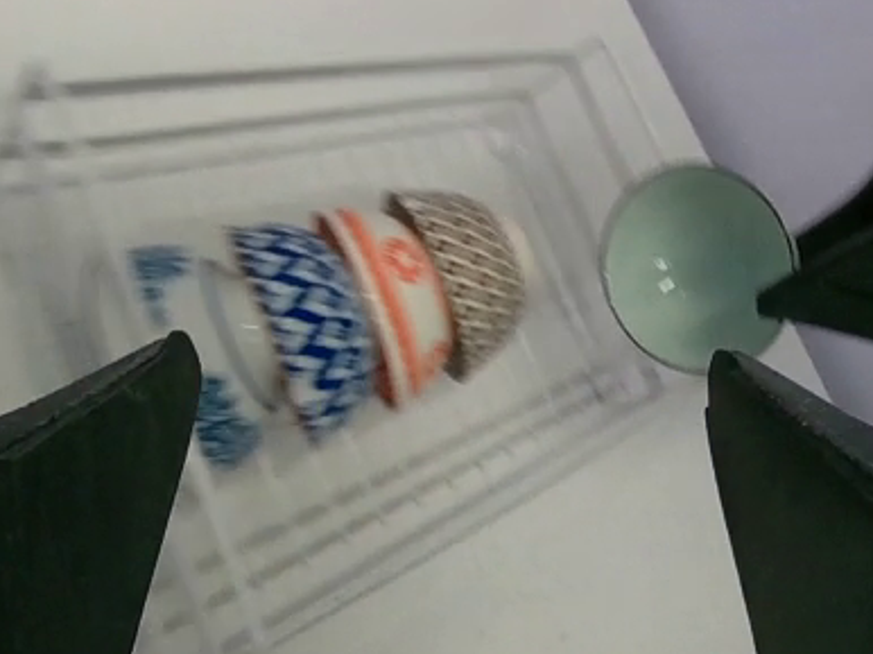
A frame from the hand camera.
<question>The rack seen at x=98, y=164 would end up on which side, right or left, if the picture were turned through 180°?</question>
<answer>right</answer>
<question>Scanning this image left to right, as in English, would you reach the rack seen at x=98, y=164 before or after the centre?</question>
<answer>before</answer>
